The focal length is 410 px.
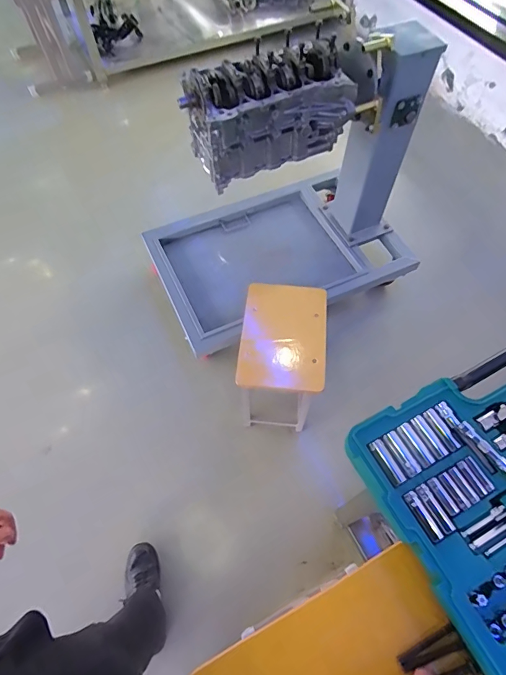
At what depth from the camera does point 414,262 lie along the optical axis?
1.569 meters

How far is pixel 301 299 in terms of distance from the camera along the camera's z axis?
1.189 m

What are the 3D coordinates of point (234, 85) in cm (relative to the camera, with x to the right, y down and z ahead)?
(-4.5, -62.4, 102.5)

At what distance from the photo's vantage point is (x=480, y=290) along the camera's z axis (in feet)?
7.679

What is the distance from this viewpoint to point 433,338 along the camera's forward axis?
2.537 metres

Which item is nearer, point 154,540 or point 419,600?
point 419,600

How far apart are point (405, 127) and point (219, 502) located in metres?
1.326

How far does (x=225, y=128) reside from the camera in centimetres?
102.4

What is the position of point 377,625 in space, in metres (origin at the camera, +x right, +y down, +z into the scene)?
(0.162, 0.377, 0.529)

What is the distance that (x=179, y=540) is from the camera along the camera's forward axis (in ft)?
4.376

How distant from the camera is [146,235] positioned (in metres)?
1.624

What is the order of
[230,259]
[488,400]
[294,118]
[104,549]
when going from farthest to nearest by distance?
[230,259]
[104,549]
[294,118]
[488,400]

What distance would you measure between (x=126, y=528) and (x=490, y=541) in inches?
45.62

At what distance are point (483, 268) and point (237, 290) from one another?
1593mm

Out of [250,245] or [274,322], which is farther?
[250,245]

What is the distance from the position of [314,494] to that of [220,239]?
1.022m

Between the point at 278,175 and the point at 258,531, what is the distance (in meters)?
1.964

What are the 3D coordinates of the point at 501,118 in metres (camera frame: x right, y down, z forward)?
(1.246, -1.097, 2.064)

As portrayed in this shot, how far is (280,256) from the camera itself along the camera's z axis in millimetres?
1627

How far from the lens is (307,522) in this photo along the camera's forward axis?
1.314 metres

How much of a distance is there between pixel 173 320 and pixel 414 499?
1.776 meters

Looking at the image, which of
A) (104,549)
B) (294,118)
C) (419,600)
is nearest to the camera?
(419,600)

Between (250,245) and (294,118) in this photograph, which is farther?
(250,245)
